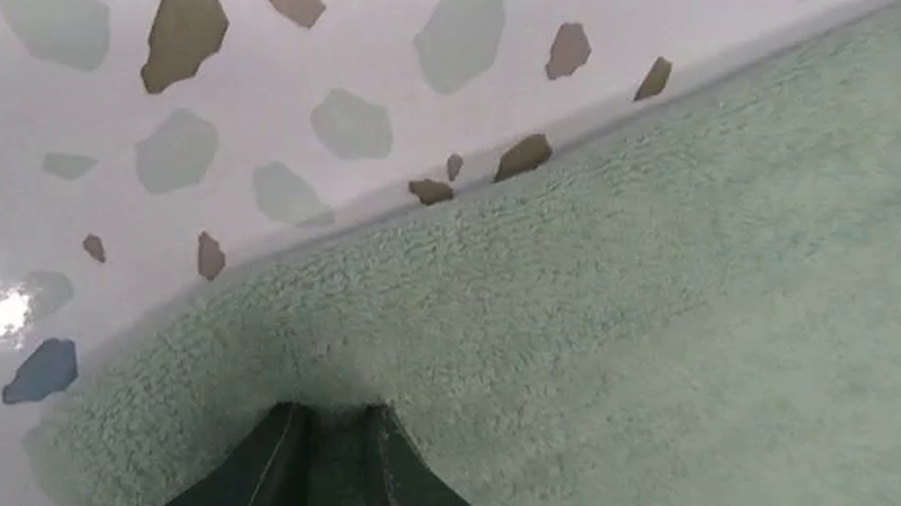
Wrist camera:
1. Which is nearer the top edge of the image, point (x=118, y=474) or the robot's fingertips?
the robot's fingertips
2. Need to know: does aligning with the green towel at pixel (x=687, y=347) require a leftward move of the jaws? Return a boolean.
false
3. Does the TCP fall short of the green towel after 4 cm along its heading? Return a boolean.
false
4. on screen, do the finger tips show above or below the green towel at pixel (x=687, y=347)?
below
